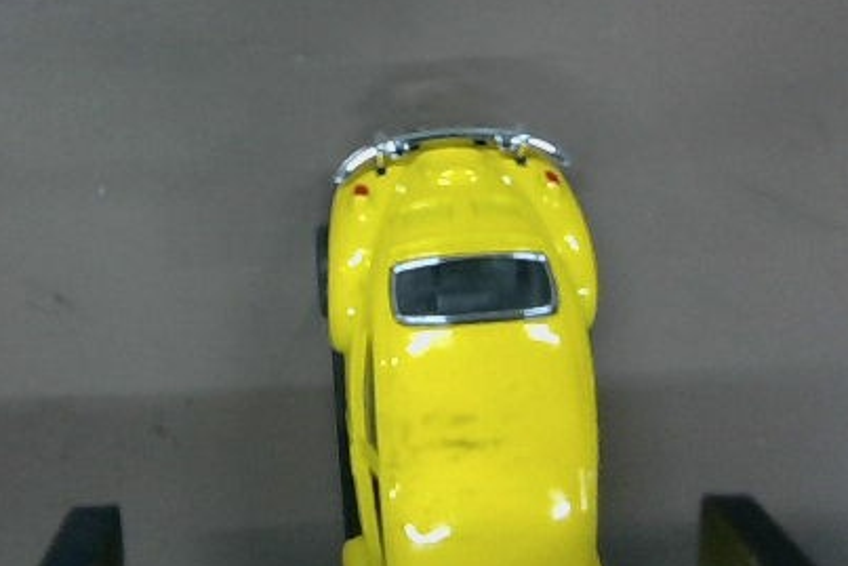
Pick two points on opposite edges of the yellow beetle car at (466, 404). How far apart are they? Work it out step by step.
Physical size ~ 4.2 cm
Endpoints: (340, 409), (595, 400)
Apparent size = sqrt((595 - 340)**2 + (409 - 400)**2) = 255 px
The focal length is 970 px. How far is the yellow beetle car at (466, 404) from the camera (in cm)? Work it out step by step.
Distance from the camera = focal length * physical size / apparent size = 970 * 4.2 / 255 = 16.0 cm
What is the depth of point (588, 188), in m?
0.184
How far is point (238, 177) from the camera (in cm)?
18.4
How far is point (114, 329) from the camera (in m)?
0.188
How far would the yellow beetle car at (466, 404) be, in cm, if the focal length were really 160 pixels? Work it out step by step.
Distance from the camera = focal length * physical size / apparent size = 160 * 4.2 / 255 = 2.6 cm
